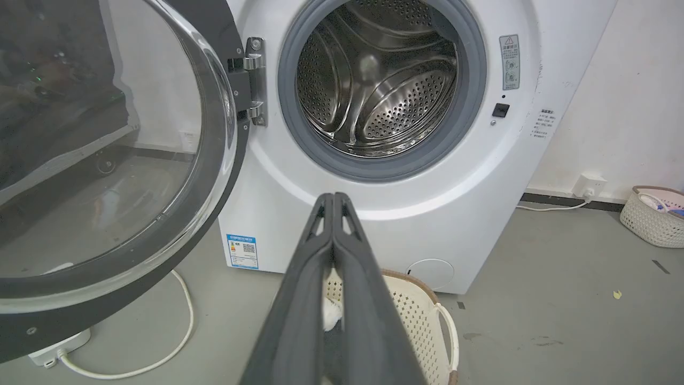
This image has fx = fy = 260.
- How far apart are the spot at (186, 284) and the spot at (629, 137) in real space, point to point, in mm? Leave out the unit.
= 1576
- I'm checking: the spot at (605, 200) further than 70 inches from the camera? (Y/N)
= N
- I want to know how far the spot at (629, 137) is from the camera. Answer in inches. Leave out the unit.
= 37.0
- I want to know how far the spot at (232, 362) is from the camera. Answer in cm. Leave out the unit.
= 49.5
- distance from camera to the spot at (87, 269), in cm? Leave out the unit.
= 24.0
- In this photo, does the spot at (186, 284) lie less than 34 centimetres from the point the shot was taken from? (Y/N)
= N
